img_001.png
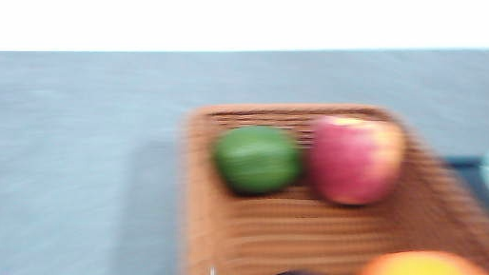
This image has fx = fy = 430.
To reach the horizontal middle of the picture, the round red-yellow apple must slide left.
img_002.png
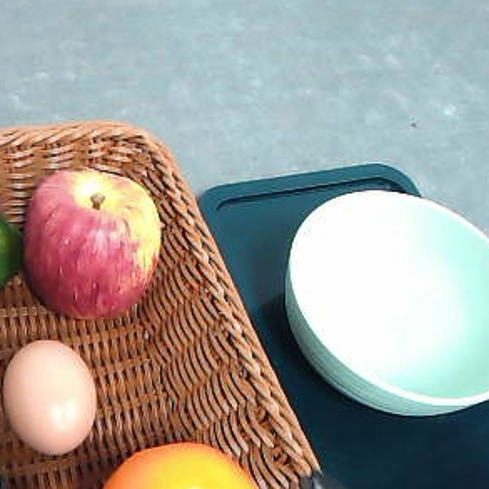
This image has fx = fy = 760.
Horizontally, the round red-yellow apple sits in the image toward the left.
